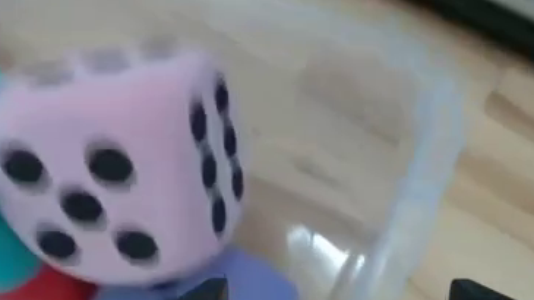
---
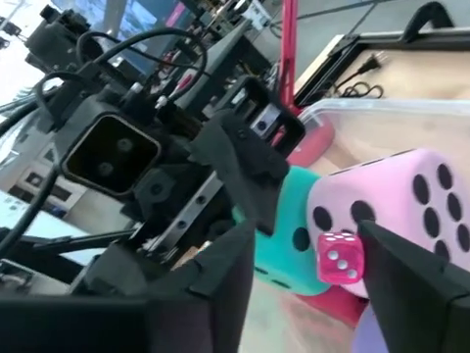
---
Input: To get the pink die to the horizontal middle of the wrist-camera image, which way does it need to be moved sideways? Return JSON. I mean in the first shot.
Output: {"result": "right"}
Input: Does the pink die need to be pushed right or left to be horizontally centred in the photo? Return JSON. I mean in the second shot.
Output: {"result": "left"}
